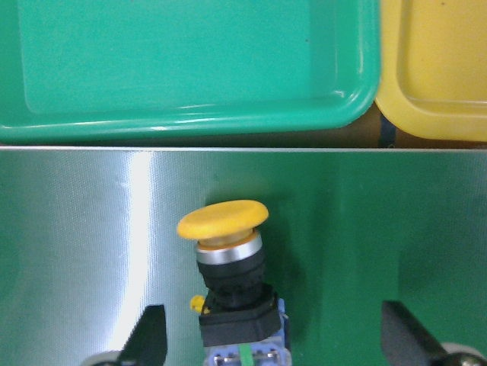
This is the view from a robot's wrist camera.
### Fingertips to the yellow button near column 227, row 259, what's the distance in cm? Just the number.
4.1

